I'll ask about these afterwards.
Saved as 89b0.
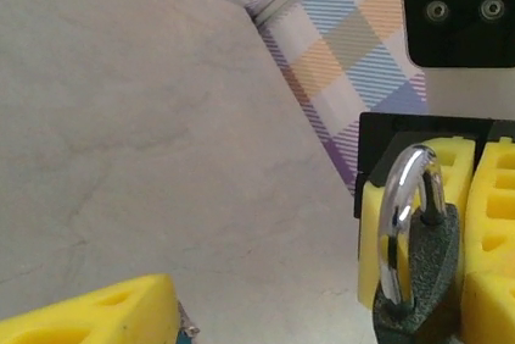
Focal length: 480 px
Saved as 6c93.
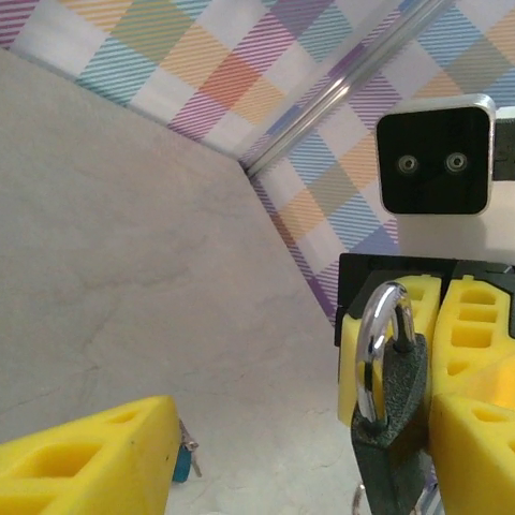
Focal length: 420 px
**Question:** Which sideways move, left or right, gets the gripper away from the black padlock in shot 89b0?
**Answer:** left

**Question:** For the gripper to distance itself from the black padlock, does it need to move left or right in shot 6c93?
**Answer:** left

